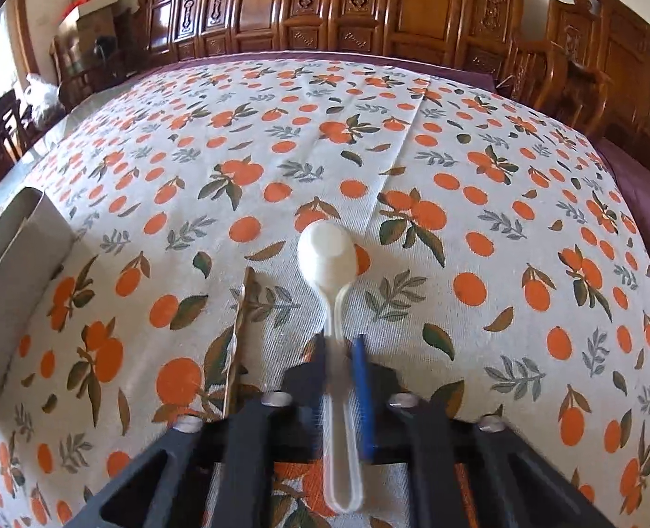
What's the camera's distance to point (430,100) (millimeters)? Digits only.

303

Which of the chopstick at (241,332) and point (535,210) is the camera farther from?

point (535,210)

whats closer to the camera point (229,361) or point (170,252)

point (229,361)

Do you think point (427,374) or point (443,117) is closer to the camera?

point (427,374)

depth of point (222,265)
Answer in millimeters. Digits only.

161

